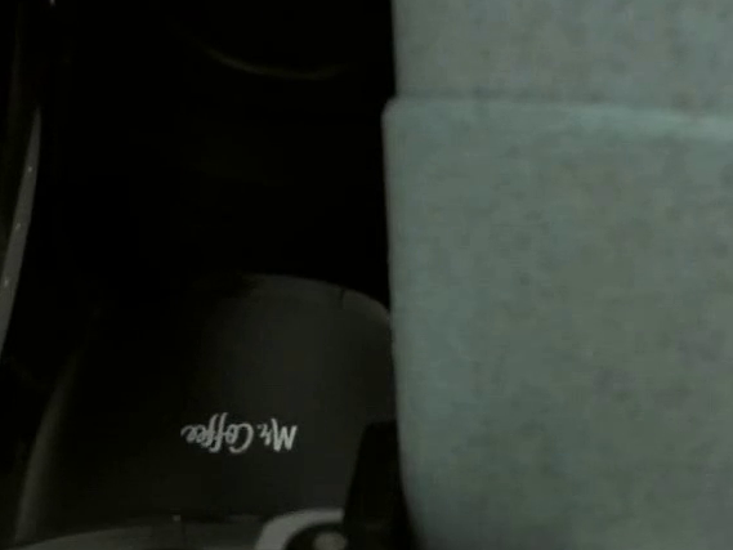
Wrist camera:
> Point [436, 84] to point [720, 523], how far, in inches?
About 2.4 in, straight-line.
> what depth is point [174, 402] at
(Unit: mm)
262 mm, roughly.
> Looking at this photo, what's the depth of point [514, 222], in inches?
Around 4.0 in.
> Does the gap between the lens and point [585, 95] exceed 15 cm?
no
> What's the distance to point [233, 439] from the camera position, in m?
0.255 m, roughly.
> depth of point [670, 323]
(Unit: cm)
That's 9.9 cm.
